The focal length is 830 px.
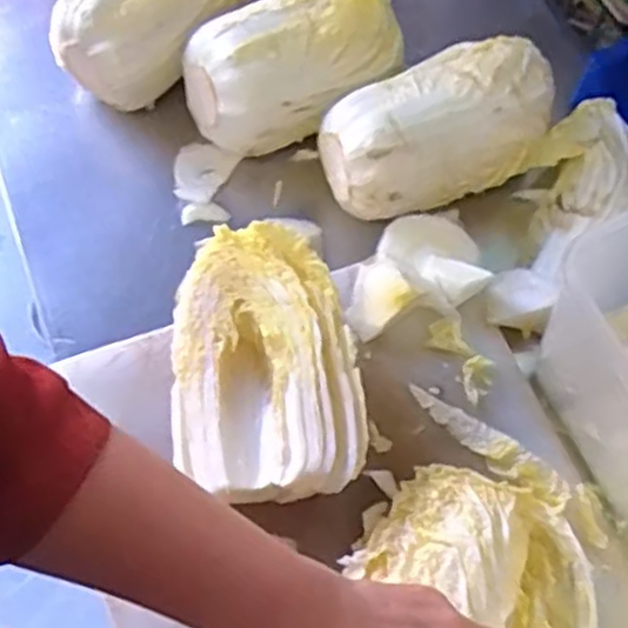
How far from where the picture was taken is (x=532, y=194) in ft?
2.175

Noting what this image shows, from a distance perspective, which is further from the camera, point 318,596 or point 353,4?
point 353,4

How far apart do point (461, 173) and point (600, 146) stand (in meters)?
0.102

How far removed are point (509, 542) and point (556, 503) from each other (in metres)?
0.056

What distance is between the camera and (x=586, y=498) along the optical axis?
514 millimetres

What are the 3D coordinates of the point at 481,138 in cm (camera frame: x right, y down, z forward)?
(11.7, -12.2, 59.7)

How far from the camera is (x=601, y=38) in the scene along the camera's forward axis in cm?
70.9

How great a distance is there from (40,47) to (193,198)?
0.670 ft

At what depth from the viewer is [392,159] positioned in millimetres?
580

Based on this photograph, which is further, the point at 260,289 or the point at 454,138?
the point at 454,138

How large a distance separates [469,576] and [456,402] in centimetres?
13.7

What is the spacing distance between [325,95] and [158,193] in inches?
5.94

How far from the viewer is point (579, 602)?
479 mm

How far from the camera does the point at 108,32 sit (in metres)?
0.633

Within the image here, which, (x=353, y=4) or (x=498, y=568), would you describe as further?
(x=353, y=4)

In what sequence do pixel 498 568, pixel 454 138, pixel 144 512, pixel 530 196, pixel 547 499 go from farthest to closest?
pixel 530 196
pixel 454 138
pixel 547 499
pixel 498 568
pixel 144 512

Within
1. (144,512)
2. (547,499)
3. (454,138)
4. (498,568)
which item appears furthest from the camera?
(454,138)

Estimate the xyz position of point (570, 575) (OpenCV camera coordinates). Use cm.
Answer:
(15.3, 15.6, 48.5)

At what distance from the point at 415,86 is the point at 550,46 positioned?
0.742ft

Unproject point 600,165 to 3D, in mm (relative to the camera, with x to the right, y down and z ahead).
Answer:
(205, -105, 611)

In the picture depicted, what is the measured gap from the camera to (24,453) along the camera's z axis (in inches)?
13.22

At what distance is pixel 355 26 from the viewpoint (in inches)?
24.92

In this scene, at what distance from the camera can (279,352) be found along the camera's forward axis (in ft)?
1.700
